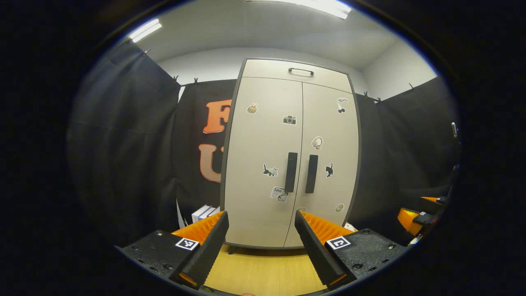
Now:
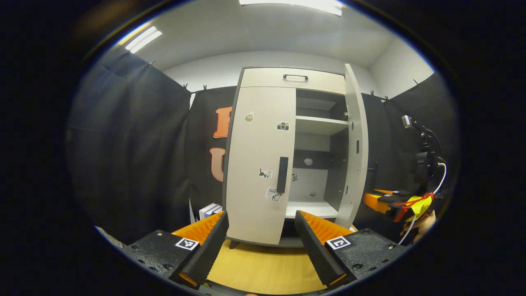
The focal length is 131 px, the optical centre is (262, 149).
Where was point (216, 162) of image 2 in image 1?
[205, 159]
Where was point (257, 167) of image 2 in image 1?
[261, 164]
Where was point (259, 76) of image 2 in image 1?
[264, 67]
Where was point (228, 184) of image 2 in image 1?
[227, 182]
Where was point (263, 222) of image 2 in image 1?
[267, 224]
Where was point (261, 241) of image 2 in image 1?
[263, 244]
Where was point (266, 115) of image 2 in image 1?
[271, 107]
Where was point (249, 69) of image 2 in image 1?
[252, 60]
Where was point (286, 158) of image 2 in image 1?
[295, 154]
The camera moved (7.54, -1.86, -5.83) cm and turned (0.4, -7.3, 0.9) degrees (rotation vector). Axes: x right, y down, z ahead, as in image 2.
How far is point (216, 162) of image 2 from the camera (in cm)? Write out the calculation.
Match in image 1: (205, 159)
Lens distortion: small
Without the rotation = (205, 159) rotated by (-0.4, 7.3, -0.9) degrees = (224, 160)
Disparity in x = 224 − 216 = 8 px, too small to triangulate
Estimated depth ≈ 109.8 cm
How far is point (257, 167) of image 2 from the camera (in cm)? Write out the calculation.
Match in image 1: (261, 164)
Lens distortion: small
Without the rotation = (261, 164) rotated by (-0.4, 7.3, -0.9) degrees = (278, 165)
Disparity in x = 278 − 257 = 21 px
Pixels from centre = 278 − 262 = 16 px
Depth = (focal length × move right − pixels from centre × move ahead) / disparity = (131 × 7.54 − 16 × (-5.83)) / 21 = (987.74 − (-93.28)) / 21 = 1081.02 / 21 = 51.5 cm
